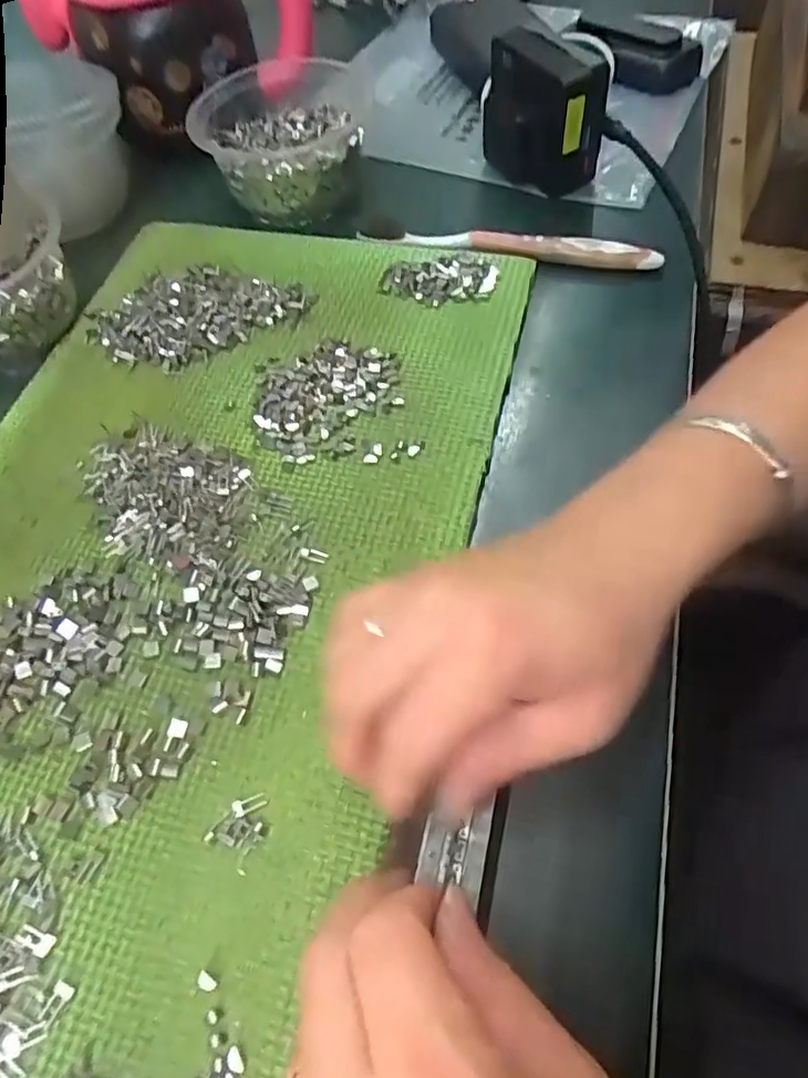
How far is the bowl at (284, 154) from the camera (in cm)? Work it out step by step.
Endpoints: (187, 133), (363, 133)
Real span ≈ 11.5 cm
Span in pixels = 363 - 187 = 176 px
Focal length ≈ 660 px
Depth = focal length · real span / span in pixels = 660 · 11.5 / 176 = 43.1 cm
